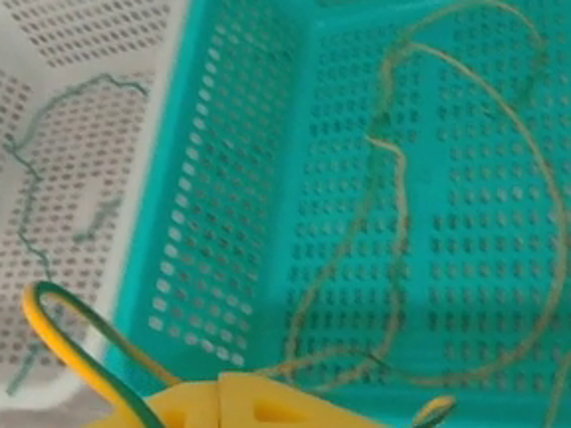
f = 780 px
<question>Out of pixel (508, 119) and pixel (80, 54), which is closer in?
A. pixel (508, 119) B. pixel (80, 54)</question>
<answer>A</answer>
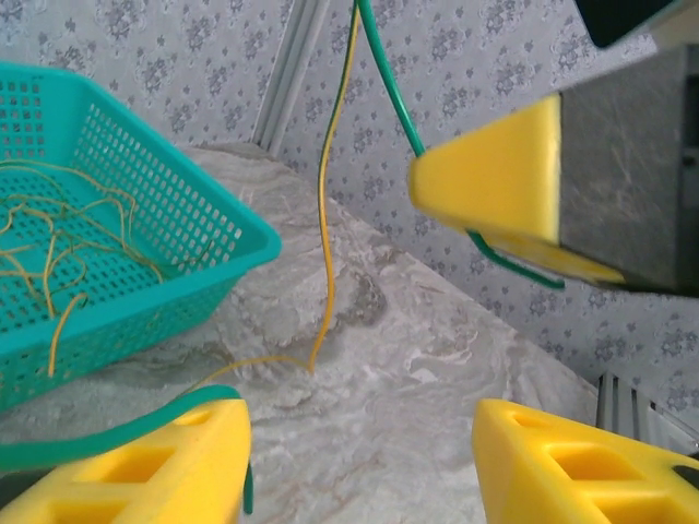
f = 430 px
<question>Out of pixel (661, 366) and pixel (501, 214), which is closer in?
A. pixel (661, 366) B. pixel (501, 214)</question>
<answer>B</answer>
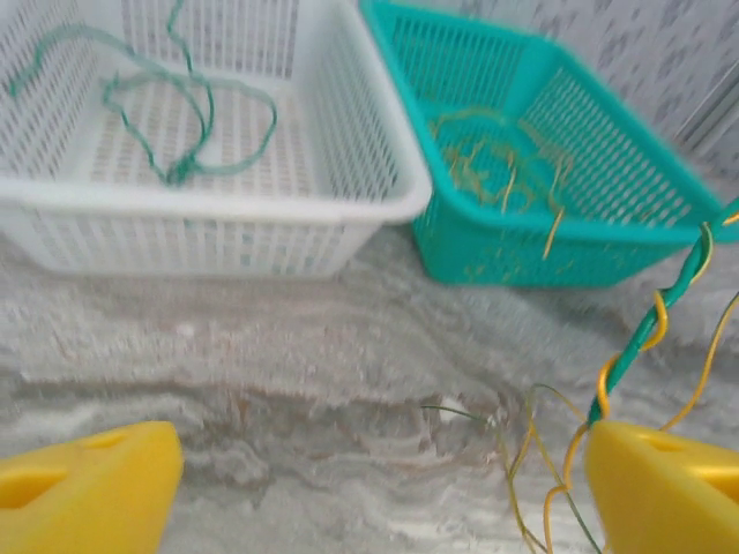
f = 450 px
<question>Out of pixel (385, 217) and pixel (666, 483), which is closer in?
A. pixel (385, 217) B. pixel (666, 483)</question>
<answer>B</answer>
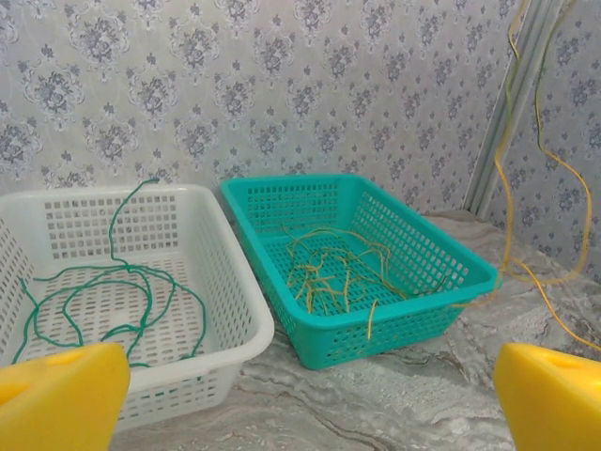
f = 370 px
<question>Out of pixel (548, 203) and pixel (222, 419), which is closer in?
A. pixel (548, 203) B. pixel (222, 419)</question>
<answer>B</answer>
